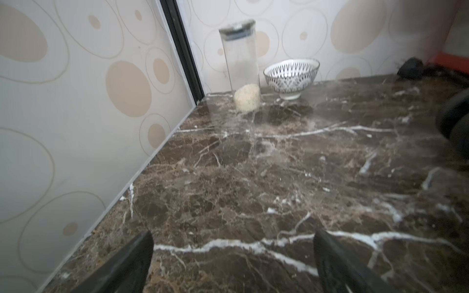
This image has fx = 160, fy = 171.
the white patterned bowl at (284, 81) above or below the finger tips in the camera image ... Above.
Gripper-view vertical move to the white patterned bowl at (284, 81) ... Up.
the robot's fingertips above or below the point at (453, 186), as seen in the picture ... Below.
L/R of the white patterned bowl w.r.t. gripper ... Right.
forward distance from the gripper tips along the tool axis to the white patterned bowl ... 28 cm.
